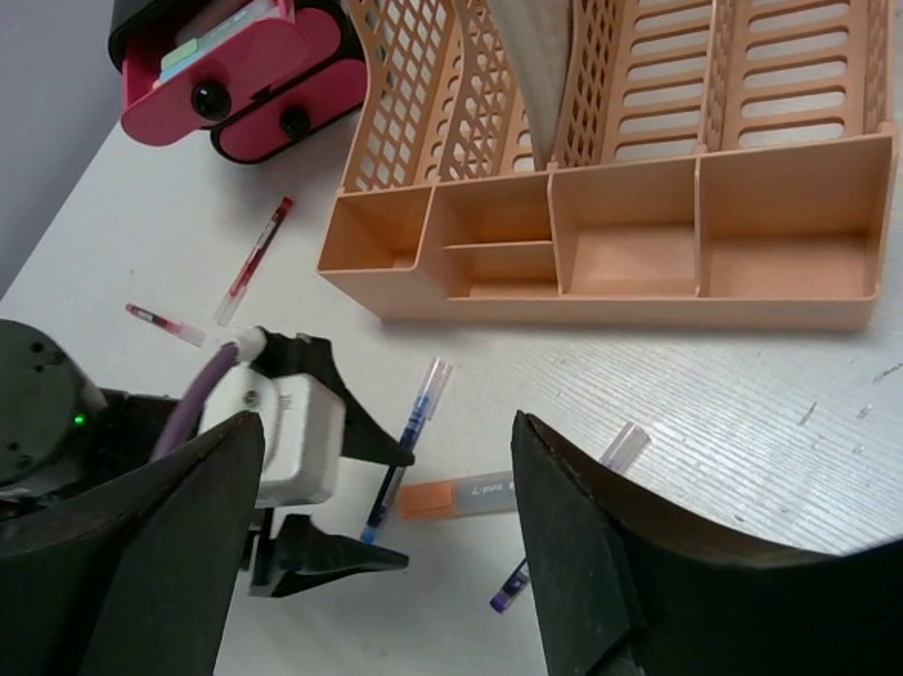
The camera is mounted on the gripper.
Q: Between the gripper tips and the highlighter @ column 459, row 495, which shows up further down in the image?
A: the highlighter @ column 459, row 495
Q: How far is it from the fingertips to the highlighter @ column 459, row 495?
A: around 25.8 centimeters
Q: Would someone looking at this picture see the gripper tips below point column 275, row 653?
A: no
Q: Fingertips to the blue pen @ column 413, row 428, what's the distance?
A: around 29.2 centimeters
